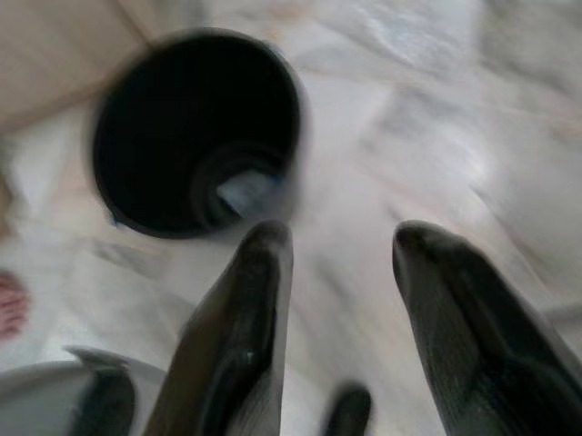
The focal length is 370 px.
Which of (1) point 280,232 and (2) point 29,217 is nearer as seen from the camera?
(1) point 280,232

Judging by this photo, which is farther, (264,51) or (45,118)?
(45,118)

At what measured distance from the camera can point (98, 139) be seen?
1.564 ft

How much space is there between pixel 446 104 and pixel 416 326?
71.9 centimetres

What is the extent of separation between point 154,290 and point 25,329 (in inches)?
11.35

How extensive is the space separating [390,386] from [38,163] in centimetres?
86.3

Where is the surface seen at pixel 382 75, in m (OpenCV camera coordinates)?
(0.189, -0.274, 0.733)

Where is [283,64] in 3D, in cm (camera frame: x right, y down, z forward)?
(-0.5, -18.1, 44.5)

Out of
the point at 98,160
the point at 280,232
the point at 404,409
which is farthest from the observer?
the point at 404,409

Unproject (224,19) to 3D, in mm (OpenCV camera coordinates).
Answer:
(-142, -437, 830)

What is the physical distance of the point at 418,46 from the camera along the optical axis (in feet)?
2.42

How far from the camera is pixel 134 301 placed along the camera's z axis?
0.74 meters

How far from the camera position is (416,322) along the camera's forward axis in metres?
0.08

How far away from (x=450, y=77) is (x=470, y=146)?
5.78 inches

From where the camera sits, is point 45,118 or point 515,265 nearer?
point 515,265

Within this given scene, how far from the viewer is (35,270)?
0.79 metres

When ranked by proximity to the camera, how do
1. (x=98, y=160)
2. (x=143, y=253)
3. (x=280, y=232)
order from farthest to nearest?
1. (x=143, y=253)
2. (x=98, y=160)
3. (x=280, y=232)

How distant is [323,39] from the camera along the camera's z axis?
779 millimetres

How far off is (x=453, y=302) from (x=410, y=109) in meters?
0.71

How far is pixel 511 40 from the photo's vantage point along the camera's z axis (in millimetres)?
751

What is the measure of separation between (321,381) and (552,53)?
798mm

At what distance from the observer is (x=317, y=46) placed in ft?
2.55

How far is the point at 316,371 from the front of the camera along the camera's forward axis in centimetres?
65.4
